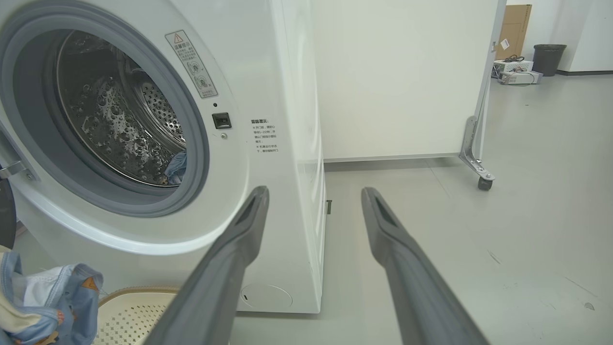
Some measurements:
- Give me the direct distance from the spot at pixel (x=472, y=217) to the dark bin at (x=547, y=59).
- roughly 98 inches
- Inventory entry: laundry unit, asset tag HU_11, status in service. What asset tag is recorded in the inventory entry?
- HU_11
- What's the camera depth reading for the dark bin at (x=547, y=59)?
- roughly 84 inches
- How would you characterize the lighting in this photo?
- Bright and fairly even.
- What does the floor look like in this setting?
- The floor is a smooth, light gray surface with a few small marks.
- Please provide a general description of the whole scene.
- A white front-loading washing machine stands open on the left, with some blue fabric visible inside its drum. Colorful fabric and a perforated cream-colored basket are in the lower left, while two gray gripper fingers extend into view from the bottom. A white panel on a wheeled stand is behind, and a few items are visible in the far background on the right.
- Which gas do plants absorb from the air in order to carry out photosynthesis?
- Plants absorb carbon dioxide from the air for photosynthesis.
